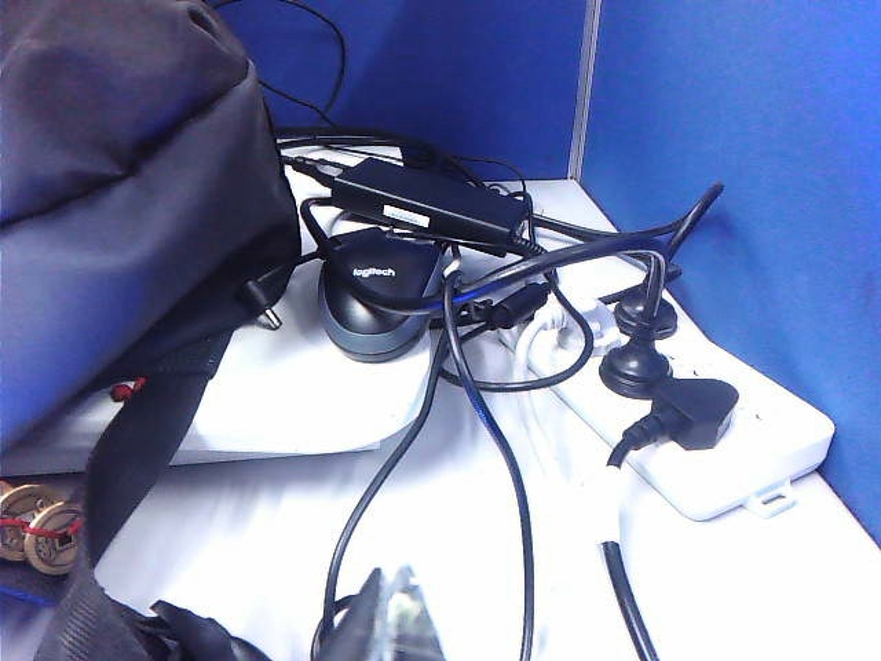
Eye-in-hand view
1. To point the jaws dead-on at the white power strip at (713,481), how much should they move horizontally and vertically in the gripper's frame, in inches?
Move the gripper 5.2 inches right and 5.3 inches down.
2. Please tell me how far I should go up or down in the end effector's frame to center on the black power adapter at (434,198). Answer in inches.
You'd move 2.3 inches down.
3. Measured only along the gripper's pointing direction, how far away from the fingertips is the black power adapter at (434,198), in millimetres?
330 millimetres along the approach axis.
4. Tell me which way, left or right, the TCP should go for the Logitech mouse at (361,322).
From what I can see, left.
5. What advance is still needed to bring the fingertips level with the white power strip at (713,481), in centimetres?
About 15.7 centimetres along the axis.
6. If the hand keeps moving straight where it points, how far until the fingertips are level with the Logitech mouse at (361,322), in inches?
Approximately 7.3 inches.
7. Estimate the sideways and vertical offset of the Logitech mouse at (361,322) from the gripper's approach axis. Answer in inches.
To center the Logitech mouse at (361,322) on the tool axis, the gripper moves 1.4 inches left and 2.7 inches down.
